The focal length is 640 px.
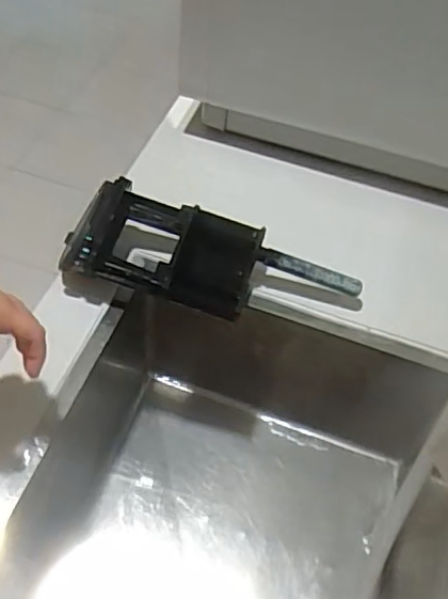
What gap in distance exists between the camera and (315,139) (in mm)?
786

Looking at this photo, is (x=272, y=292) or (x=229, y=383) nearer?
(x=272, y=292)

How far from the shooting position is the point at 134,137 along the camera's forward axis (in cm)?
186.7

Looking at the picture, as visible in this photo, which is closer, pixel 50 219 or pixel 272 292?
pixel 272 292

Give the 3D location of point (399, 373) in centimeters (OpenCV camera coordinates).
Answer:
(18.2, 7.5, 67.9)

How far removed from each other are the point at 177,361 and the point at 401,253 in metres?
0.305

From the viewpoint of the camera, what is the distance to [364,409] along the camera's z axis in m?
0.736

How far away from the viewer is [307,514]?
744 millimetres

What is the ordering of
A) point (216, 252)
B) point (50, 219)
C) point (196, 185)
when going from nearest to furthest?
point (216, 252) < point (196, 185) < point (50, 219)

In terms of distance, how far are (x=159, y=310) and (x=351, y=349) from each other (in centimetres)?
21.8

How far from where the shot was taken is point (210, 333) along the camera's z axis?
0.744m

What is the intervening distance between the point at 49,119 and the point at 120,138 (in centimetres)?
21.7

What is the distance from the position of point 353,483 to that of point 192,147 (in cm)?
45.7

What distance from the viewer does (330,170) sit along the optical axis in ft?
2.653

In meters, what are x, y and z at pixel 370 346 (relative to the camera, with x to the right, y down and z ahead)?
(0.151, 0.047, 0.672)

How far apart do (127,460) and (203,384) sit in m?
0.128

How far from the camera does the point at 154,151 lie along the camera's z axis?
2.702 ft

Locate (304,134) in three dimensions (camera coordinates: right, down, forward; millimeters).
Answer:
(99, -205, 781)

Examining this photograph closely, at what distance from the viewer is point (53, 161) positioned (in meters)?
1.732

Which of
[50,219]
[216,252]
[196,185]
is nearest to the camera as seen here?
[216,252]

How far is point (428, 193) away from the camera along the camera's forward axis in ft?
2.597

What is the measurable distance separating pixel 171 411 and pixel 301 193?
0.317 metres

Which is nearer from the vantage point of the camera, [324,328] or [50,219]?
[324,328]
